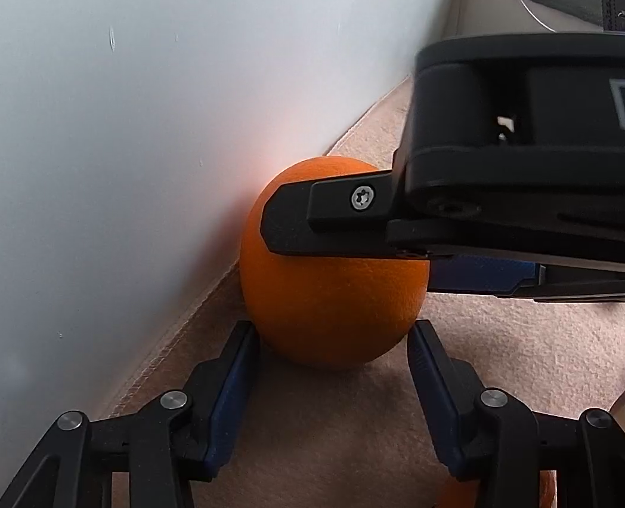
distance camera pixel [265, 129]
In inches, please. 6.0 in
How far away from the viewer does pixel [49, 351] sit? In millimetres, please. 91 mm
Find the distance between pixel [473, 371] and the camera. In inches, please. 3.5 in
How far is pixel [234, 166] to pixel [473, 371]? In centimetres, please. 11.5 cm
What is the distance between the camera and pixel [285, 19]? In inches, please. 4.9 in
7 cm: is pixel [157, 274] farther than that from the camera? yes
